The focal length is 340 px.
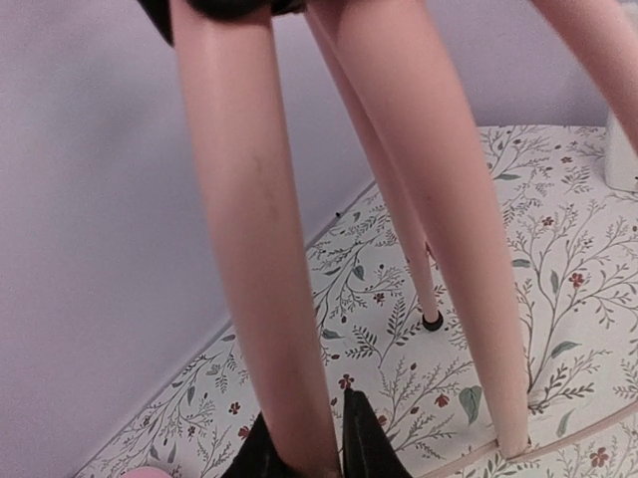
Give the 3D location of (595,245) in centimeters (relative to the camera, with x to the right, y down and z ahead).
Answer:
(27.8, 1.1, 25.9)

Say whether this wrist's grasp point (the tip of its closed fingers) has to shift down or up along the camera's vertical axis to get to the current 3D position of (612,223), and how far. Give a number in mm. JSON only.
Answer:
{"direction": "up", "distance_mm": 63}

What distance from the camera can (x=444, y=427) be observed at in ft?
0.74

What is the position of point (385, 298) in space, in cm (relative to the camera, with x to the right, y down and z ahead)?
(7.8, 7.2, 37.3)

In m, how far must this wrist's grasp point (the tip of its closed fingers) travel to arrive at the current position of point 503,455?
0.18

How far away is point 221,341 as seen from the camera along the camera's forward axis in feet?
1.53

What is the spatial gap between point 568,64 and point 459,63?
21.3cm

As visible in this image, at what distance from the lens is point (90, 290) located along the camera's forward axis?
40.1 cm

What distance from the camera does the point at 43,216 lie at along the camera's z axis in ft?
1.16

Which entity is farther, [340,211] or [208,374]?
[340,211]

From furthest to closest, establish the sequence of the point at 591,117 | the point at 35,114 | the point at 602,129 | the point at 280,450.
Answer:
1. the point at 591,117
2. the point at 602,129
3. the point at 35,114
4. the point at 280,450

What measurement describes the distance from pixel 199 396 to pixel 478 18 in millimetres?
719

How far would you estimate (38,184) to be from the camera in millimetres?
344

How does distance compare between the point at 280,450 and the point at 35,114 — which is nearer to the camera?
the point at 280,450

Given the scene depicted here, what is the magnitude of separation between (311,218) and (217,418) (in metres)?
0.36

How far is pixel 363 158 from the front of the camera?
0.62 meters

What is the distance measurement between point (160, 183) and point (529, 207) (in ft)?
1.58

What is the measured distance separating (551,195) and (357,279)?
26.8cm

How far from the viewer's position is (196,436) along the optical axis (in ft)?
1.12

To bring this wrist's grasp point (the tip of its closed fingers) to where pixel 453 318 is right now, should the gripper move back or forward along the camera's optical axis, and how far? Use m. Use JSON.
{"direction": "forward", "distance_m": 0.209}

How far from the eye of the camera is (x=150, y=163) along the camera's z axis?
0.43 m

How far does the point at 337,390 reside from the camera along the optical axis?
0.31 m

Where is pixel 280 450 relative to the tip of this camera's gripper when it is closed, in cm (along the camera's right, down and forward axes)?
(-0.8, -0.6, -3.2)

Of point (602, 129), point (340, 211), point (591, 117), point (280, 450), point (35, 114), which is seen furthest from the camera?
point (340, 211)

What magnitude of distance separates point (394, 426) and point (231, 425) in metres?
0.19

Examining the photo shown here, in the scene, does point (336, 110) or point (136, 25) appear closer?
point (136, 25)

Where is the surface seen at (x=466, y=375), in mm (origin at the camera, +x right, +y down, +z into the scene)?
(126, 119, 251)
